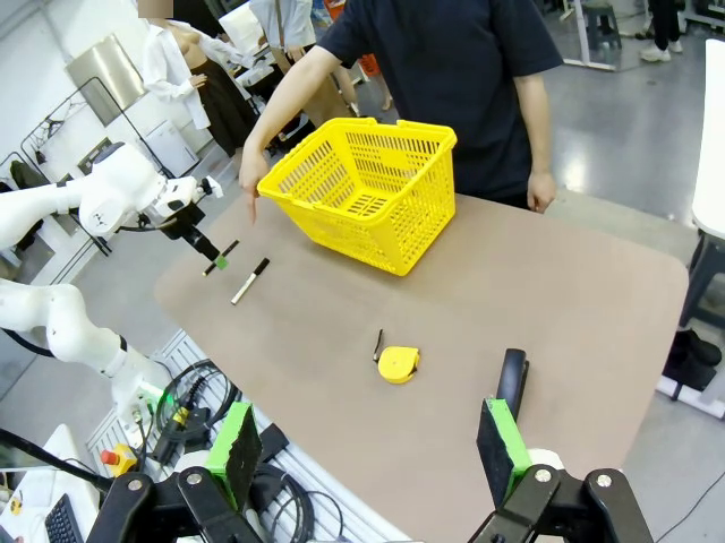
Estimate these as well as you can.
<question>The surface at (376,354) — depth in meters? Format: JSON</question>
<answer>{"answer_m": 0.68}</answer>
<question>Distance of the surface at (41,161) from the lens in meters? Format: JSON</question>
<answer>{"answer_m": 3.13}</answer>
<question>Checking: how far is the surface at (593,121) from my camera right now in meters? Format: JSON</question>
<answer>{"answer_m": 2.25}</answer>
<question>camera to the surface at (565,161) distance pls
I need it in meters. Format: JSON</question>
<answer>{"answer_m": 2.11}</answer>
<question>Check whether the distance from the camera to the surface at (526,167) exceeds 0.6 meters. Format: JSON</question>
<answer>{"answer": true}</answer>
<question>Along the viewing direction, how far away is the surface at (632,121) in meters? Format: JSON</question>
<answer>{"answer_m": 2.11}</answer>
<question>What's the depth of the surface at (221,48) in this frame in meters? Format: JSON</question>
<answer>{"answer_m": 2.09}</answer>
